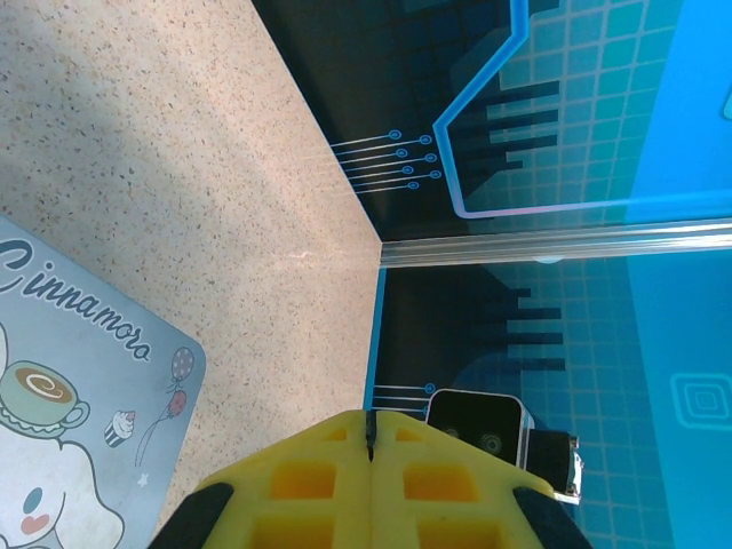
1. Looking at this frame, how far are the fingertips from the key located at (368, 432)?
0.6 in
